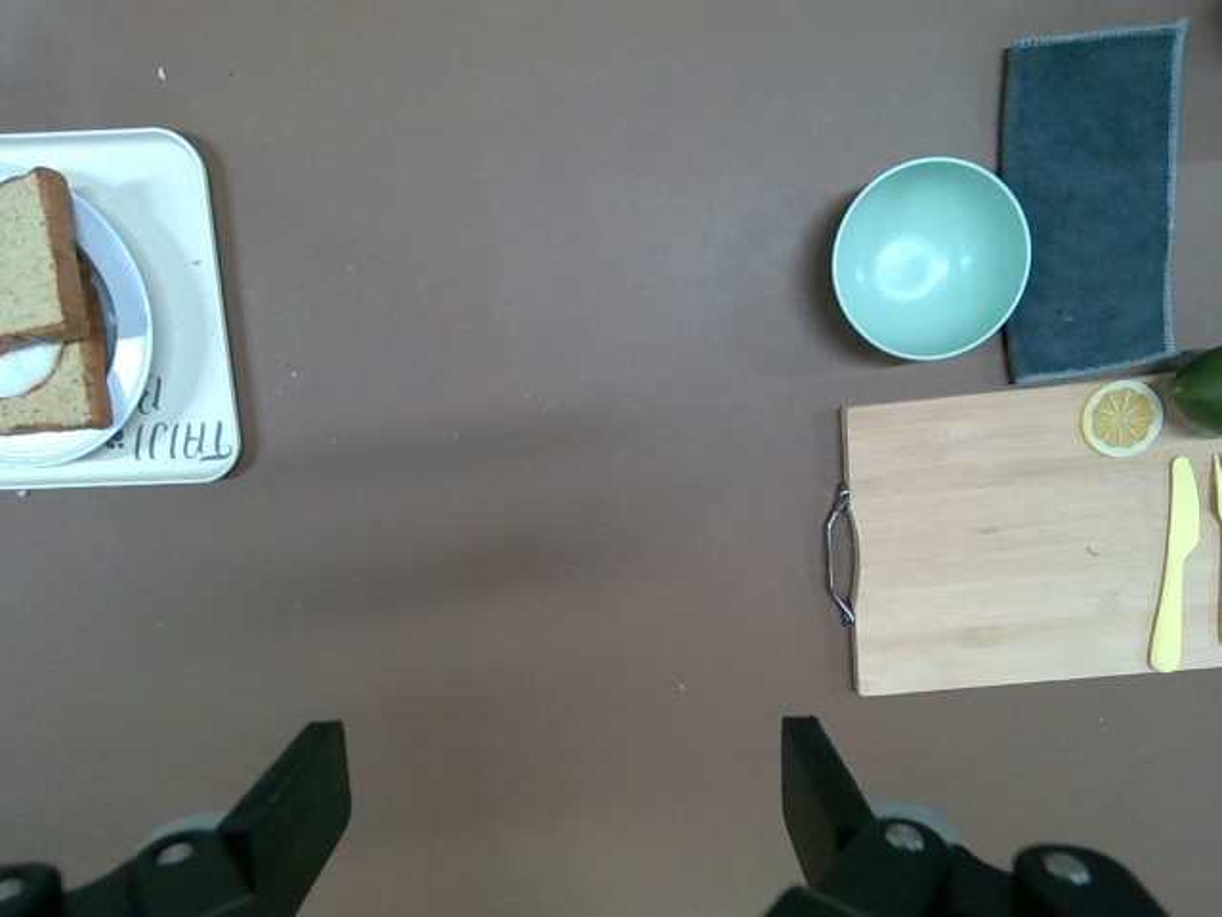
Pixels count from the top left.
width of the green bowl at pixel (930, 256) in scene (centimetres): 13.0
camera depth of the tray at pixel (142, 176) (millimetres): 550
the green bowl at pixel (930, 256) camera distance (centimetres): 53.2
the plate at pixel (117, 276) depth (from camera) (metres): 0.560
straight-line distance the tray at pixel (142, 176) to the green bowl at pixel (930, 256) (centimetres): 58.8
